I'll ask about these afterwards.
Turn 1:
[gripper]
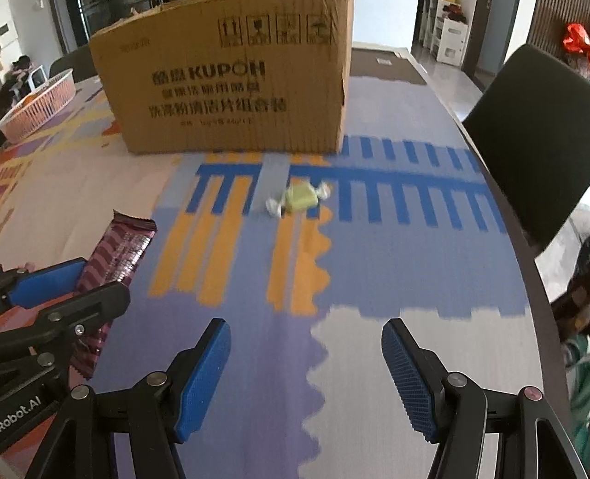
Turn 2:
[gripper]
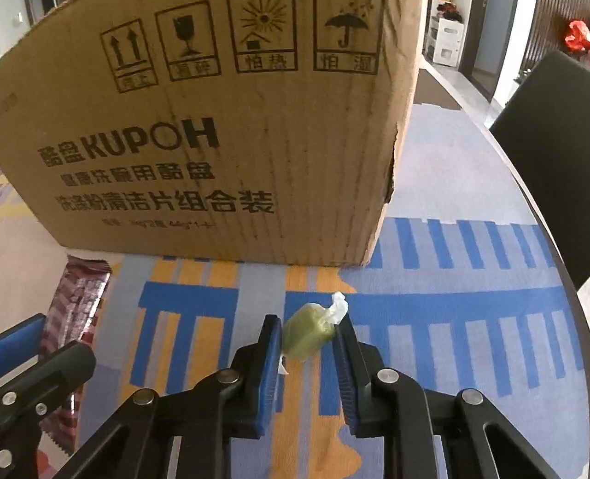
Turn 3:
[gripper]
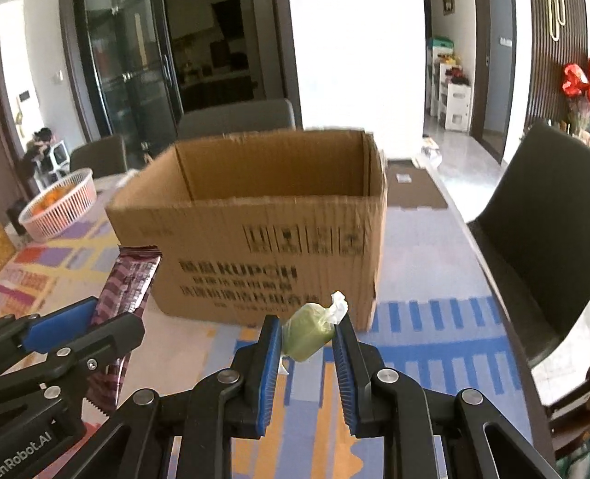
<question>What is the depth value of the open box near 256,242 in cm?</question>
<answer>About 19.6 centimetres.</answer>
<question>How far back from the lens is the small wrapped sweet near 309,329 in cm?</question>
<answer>I'd say 11.1 centimetres.</answer>
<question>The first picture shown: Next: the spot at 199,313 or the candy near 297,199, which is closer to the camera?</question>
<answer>The spot at 199,313 is closest.</answer>
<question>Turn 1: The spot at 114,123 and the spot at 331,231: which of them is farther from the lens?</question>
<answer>The spot at 114,123 is the farther one.</answer>
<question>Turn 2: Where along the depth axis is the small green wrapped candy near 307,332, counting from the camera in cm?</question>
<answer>11.2 centimetres.</answer>
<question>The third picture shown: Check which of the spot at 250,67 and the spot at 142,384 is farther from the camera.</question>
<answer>Probably the spot at 250,67.</answer>
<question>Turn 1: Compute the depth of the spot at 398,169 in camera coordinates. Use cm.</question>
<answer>It's roughly 24.1 centimetres from the lens.</answer>
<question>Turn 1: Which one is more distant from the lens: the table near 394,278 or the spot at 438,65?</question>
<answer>Probably the spot at 438,65.</answer>
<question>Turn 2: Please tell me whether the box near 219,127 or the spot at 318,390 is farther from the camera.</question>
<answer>The spot at 318,390 is more distant.</answer>
